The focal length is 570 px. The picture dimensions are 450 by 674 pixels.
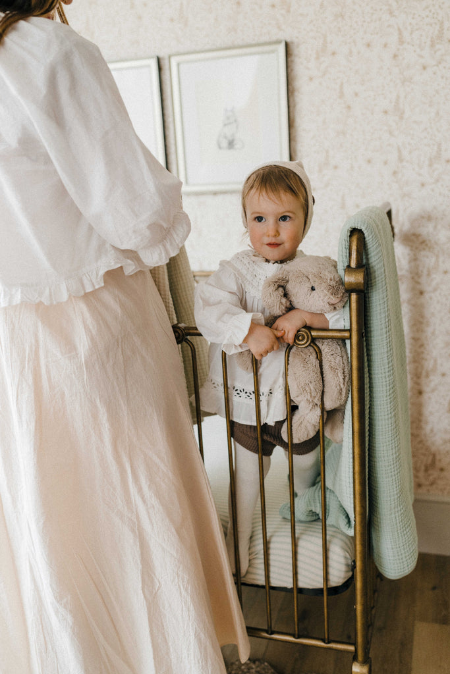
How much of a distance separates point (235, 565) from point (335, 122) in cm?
120

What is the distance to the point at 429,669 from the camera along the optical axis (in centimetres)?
132

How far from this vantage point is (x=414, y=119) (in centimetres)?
154

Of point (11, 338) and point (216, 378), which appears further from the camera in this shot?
point (216, 378)

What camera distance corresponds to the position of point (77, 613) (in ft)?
3.04

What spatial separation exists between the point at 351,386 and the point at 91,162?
1.86 feet

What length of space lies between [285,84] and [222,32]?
255mm

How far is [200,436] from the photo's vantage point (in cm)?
118

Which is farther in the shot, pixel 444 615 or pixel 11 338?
pixel 444 615

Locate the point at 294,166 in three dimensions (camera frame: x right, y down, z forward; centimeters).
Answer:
(14, -35, 116)

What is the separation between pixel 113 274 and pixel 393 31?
1112mm

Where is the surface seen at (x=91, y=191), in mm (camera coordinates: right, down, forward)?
(-190, -207, 810)

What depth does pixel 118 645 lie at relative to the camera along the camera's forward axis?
3.21 ft

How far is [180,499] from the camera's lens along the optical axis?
988 mm

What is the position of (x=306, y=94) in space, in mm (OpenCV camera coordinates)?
(232, -695, 1632)

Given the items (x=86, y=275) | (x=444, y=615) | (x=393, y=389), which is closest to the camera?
(x=86, y=275)

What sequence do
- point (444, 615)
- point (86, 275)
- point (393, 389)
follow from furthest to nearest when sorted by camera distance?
1. point (444, 615)
2. point (393, 389)
3. point (86, 275)

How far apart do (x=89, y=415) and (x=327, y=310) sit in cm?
45

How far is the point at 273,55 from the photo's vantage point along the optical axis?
163 cm

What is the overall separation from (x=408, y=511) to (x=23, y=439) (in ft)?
2.39

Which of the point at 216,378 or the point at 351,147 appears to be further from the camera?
the point at 351,147

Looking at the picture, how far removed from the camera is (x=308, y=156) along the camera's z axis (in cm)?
167

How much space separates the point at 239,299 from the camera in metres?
1.14
